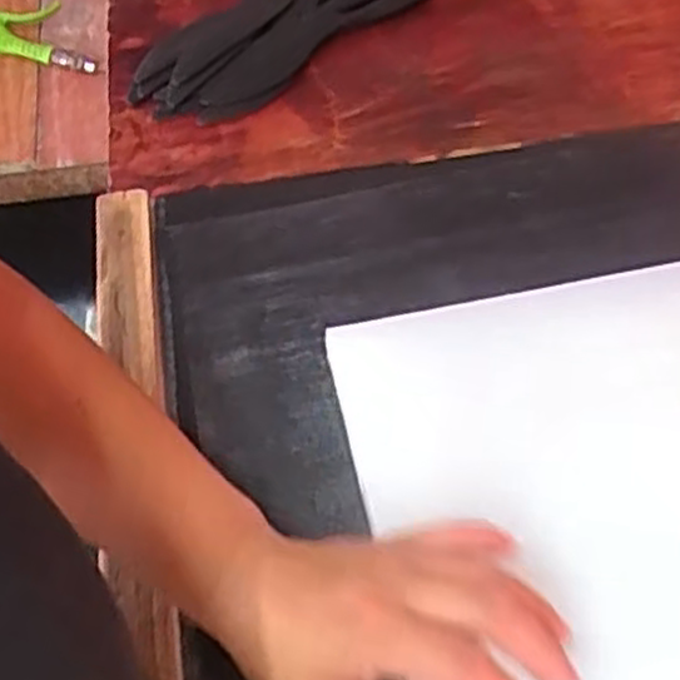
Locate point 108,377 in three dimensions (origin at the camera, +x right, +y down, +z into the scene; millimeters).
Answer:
(-101, 16, 400)

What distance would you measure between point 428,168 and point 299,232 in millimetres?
104

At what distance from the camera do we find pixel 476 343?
0.507 m

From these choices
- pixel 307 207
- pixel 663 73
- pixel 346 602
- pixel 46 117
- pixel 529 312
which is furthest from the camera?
pixel 46 117

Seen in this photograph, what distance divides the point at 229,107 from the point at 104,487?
14.23 inches

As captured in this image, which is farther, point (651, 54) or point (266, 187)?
point (651, 54)

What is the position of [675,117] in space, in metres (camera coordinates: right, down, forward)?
(0.238, -0.159, 0.650)

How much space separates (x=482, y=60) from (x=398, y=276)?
0.217 m

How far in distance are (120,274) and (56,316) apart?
0.466ft

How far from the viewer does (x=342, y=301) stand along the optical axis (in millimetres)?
538

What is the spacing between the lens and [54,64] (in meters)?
1.013

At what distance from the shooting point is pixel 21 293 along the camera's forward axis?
39.5cm

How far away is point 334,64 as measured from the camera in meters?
0.652

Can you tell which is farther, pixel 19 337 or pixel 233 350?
pixel 233 350

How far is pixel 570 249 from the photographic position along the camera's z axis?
53.7cm

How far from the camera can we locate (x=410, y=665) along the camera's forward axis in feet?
1.141

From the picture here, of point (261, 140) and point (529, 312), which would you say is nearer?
point (529, 312)

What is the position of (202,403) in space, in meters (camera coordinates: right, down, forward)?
(-0.077, 0.035, 0.511)

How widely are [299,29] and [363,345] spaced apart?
0.941 feet

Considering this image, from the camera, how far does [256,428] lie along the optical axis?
50.3 centimetres

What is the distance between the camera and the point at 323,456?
0.497m

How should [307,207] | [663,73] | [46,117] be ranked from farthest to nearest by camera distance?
[46,117]
[663,73]
[307,207]

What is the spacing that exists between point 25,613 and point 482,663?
17.6 centimetres
